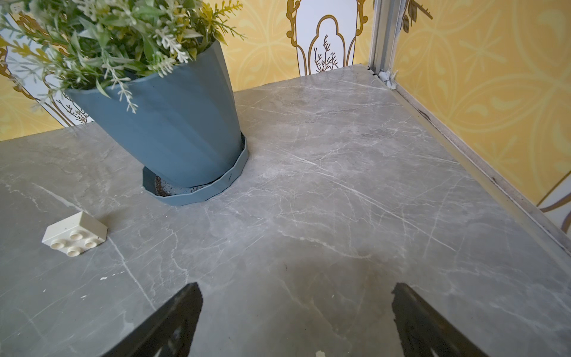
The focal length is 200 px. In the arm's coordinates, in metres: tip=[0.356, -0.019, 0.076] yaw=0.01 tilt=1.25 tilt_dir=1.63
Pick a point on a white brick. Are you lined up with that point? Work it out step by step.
White brick: at (75, 235)
Going straight down, the gripper lands at: (306, 329)
Gap right in the image ≈ -0.230 m
Gap up in the image ≈ 0.072 m
Image right, in the arm's axes = (cos(yaw), sin(yaw)) = (cos(0.01), sin(0.01)) = (1.000, 0.010)
Image up, in the arm's axes = (-sin(yaw), cos(yaw)) = (-0.010, 1.000)
Move = gap right × image right + gap up × image up = -0.230 × (1.000, 0.010) + 0.072 × (-0.010, 1.000) = (-0.231, 0.070) m
Target = tip + move = (0.356, -0.019) + (-0.231, 0.070) = (0.125, 0.051) m
Length of the move = √((-0.231)² + 0.070²) = 0.241 m
Lined up (within 0.02 m)? 0.241 ≥ 0.02, so no
